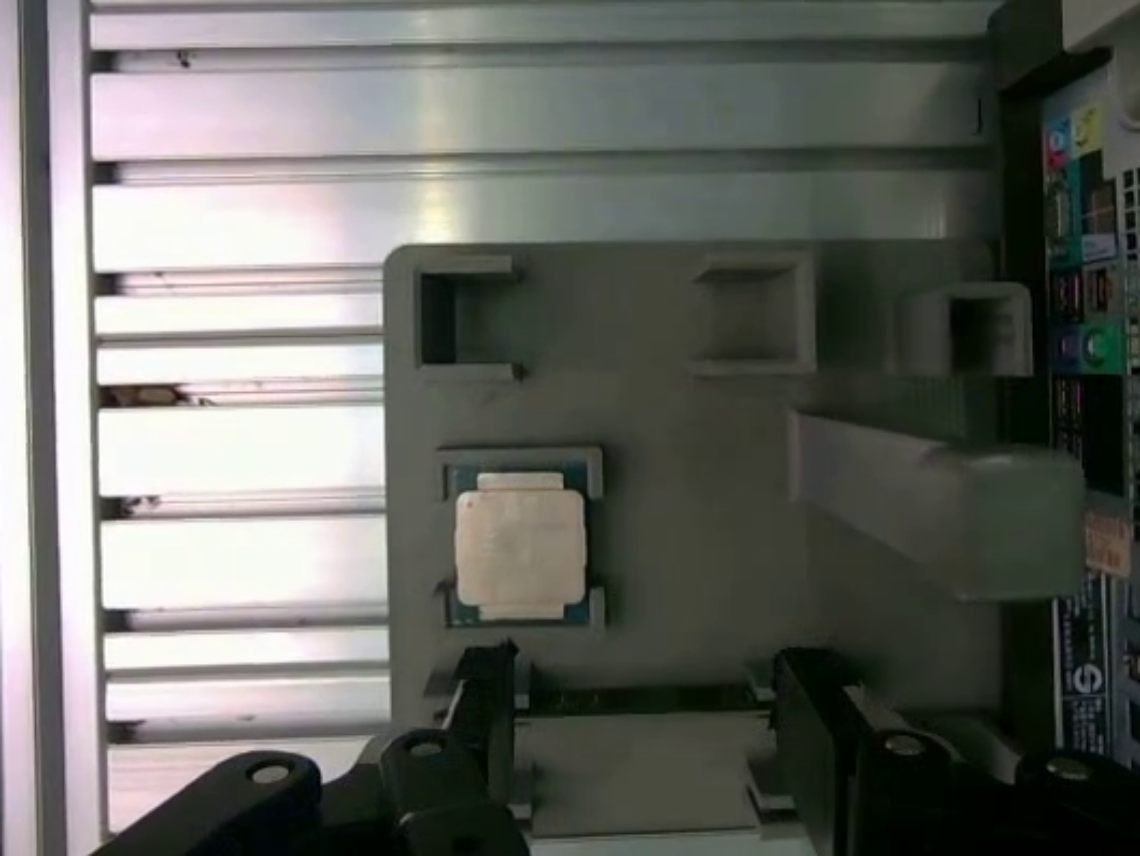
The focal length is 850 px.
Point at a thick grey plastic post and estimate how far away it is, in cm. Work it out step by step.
Position in the image: (988, 521)
Edges: (925, 575), (945, 443)
Size in the image = √((945 − 925)² + (575 − 443)²) = 134 px
Physical size ≈ 2.7 cm
Depth = focal length × physical size ÷ size in the image = 850 × 2.7 ÷ 134 = 17.1 cm
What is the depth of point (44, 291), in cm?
29.8
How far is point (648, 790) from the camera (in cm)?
29.8
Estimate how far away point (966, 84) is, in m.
0.307
